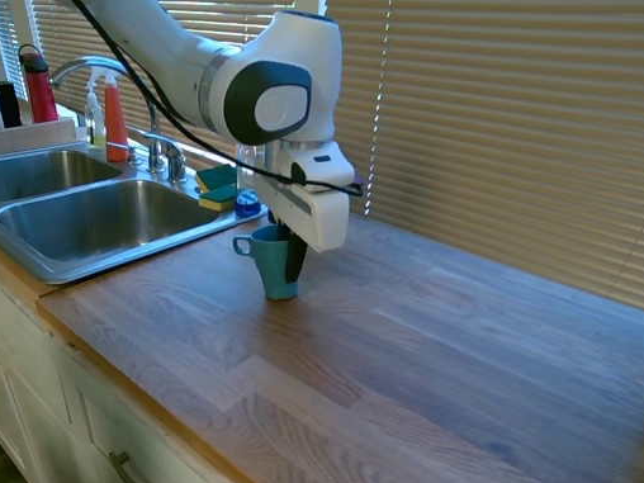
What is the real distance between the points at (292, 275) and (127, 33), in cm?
37.2
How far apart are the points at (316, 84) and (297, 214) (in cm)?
15.9
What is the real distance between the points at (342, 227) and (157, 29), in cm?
29.6
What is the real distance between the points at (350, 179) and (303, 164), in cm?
5.8
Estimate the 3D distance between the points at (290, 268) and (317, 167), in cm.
17.8
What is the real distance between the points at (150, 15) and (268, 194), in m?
0.272
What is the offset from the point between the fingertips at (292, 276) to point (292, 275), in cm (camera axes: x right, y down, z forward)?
-0.1, -0.1, -1.5
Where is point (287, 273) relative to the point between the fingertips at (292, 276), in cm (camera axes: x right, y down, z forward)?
-0.8, -0.5, -1.5
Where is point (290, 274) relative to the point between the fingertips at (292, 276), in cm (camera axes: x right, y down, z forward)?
-0.3, -0.3, -1.8
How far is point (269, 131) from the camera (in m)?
0.517
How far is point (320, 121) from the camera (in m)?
0.575
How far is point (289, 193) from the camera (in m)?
0.650
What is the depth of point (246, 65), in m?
0.486
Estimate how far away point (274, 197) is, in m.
0.689
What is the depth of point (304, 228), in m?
0.630
